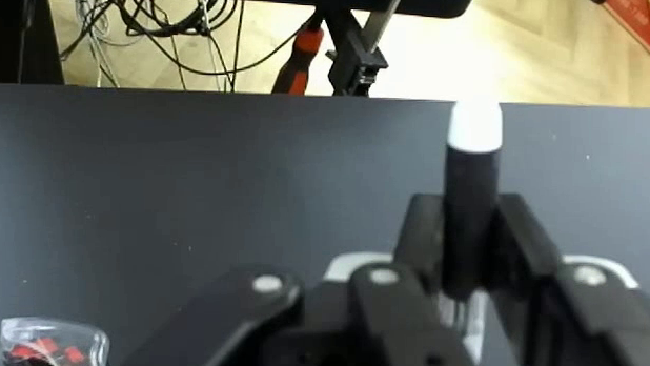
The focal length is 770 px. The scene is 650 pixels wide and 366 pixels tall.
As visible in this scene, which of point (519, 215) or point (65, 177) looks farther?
point (65, 177)

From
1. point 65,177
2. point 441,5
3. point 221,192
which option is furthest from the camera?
point 441,5

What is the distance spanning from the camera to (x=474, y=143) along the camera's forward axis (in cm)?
15.1

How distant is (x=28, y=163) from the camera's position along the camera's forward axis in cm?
37.9

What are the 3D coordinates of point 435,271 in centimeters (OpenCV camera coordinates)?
(1.8, 1.5, 12.8)

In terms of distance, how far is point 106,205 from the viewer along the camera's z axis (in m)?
0.378

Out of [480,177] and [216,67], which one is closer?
[480,177]

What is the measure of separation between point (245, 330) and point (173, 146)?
318 millimetres

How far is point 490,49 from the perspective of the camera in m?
2.099

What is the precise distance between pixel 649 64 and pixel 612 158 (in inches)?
78.58

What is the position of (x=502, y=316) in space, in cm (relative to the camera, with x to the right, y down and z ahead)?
(3.4, 2.6, 15.1)

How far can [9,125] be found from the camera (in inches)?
15.40

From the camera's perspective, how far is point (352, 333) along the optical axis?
117 mm

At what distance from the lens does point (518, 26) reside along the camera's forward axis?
2.240 meters

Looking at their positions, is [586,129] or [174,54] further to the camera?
[174,54]

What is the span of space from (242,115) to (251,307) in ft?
1.128

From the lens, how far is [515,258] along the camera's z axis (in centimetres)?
14.3

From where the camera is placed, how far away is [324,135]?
18.38 inches

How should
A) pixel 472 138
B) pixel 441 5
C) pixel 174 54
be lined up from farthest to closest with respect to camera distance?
pixel 174 54 → pixel 441 5 → pixel 472 138

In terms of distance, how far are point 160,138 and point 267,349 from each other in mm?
322

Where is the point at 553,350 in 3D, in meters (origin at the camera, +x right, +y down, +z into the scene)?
(0.037, 0.027, 0.126)

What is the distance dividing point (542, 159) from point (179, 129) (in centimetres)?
24.9

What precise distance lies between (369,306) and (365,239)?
30.5cm
